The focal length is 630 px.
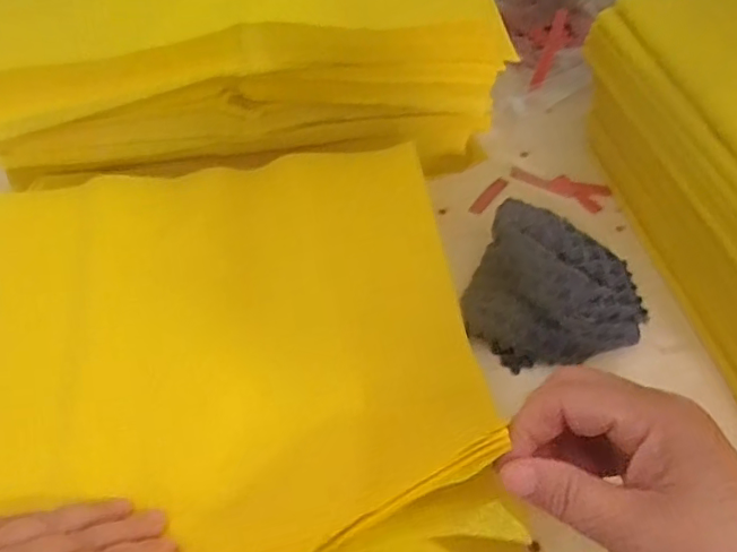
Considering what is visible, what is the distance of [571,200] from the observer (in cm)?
50.6

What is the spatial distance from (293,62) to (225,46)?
4.5cm

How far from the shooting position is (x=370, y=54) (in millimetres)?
431

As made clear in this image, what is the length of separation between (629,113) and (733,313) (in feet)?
0.516

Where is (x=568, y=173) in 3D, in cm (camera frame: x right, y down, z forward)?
(16.7, -8.6, 53.0)

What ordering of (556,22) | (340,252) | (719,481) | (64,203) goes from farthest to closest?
(556,22) → (64,203) → (340,252) → (719,481)

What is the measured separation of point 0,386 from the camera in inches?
13.54

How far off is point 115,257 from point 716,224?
0.364 meters

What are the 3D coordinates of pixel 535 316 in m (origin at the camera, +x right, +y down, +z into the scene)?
(0.107, 0.026, 0.407)

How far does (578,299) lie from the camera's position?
0.420 meters

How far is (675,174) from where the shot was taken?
40.7 centimetres

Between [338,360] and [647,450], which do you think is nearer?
[647,450]

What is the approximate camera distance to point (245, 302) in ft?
1.216

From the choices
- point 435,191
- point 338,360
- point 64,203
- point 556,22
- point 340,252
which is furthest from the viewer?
point 556,22

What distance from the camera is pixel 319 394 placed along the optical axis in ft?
1.104

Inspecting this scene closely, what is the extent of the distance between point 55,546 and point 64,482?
2.82 inches

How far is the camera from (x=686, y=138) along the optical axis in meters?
0.386

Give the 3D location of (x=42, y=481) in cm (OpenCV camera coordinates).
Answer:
(-16.4, 10.3, 31.7)

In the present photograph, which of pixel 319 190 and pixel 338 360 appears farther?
pixel 319 190

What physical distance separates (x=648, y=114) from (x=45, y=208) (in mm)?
408

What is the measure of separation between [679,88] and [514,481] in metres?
0.280

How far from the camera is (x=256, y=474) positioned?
31.6cm

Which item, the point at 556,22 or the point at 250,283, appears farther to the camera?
the point at 556,22
